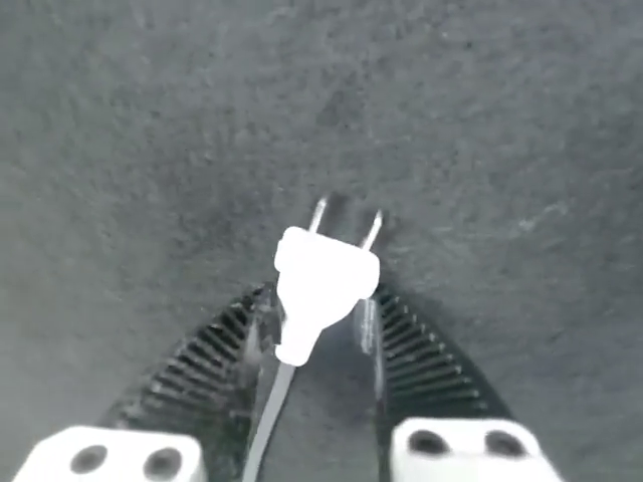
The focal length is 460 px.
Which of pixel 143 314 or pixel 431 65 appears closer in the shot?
pixel 431 65

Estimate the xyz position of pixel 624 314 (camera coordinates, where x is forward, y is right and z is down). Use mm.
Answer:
(111, 75, 19)

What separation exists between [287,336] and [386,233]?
3.7 cm

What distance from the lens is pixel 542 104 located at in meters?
0.091

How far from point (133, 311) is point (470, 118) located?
0.101 metres

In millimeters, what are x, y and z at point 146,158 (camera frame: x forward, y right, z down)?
(106, -39, -18)

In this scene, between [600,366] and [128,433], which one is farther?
[600,366]

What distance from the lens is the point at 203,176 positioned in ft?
0.350

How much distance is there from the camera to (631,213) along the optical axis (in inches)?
3.91

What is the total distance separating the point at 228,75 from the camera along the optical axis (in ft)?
0.313

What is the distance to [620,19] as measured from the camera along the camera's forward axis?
8.3cm

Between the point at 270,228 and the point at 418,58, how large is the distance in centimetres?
5.0

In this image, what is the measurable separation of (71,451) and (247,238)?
0.057 metres

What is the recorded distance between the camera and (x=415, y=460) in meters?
0.071

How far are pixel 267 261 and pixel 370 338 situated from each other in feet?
0.104

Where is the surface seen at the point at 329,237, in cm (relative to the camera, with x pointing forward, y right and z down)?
(11.0, 0.3, 0.0)

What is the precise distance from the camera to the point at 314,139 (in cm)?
10.0

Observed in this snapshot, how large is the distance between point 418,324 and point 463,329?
0.021 m

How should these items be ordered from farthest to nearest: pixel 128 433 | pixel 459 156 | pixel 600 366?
pixel 600 366
pixel 459 156
pixel 128 433

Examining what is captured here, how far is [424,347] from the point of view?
9.9cm

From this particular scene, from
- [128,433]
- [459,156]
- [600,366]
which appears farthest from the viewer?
[600,366]

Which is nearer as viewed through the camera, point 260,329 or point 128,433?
point 128,433

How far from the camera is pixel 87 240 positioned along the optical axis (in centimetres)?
11.9
